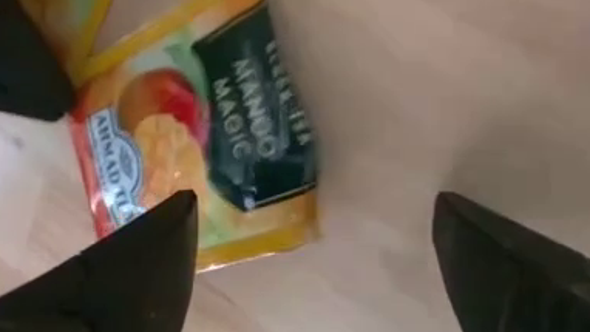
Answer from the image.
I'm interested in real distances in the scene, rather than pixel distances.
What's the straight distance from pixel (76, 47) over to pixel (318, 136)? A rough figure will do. approx. 0.07 metres
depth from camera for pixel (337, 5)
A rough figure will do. approx. 0.11 metres
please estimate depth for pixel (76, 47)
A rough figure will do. approx. 0.14 metres
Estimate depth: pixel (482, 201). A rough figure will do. approx. 0.11 metres
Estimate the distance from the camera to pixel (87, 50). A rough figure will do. approx. 0.14 metres
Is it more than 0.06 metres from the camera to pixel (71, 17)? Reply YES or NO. YES
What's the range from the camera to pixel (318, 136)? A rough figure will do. approx. 0.12 metres
